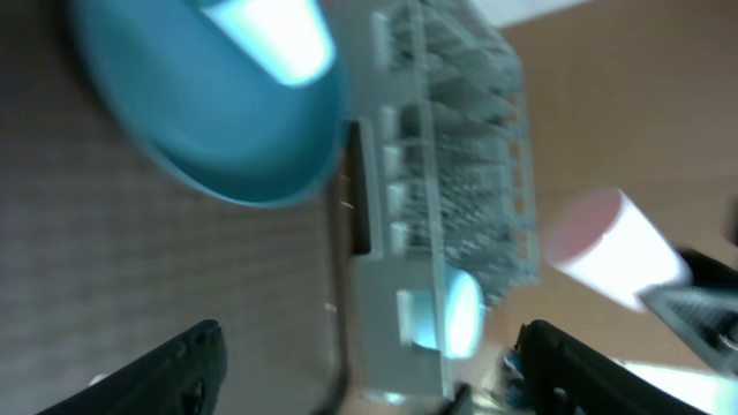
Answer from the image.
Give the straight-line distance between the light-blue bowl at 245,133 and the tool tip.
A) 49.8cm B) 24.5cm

B

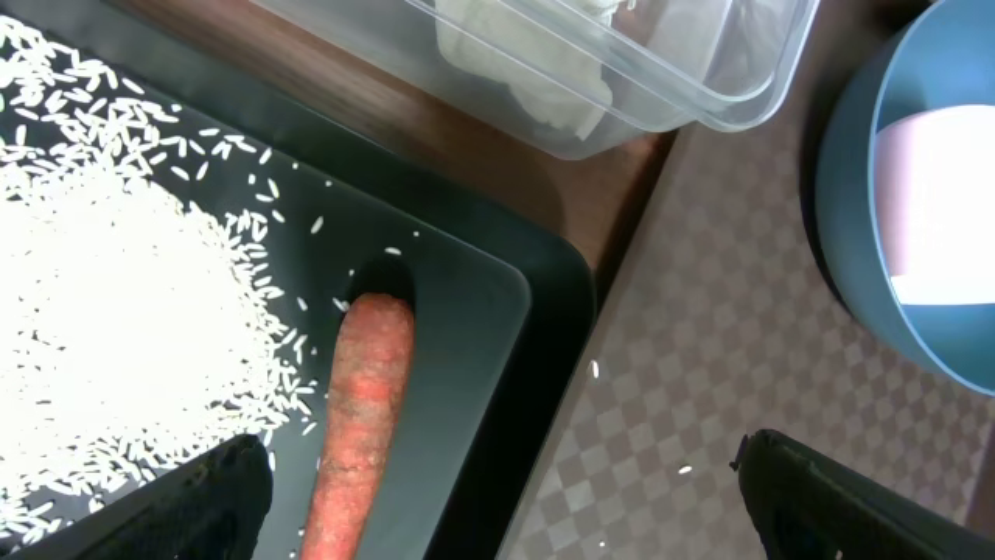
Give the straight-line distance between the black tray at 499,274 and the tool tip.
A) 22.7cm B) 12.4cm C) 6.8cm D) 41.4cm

B

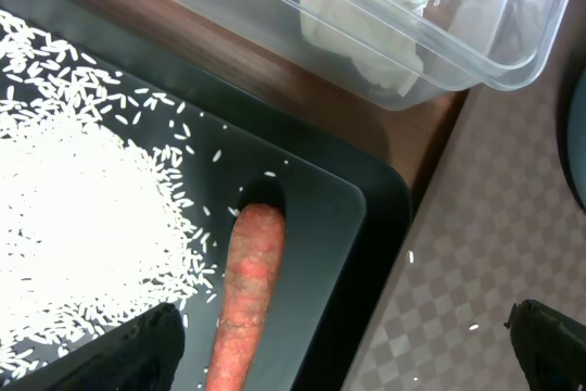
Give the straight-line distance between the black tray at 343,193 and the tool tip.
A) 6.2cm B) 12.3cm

B

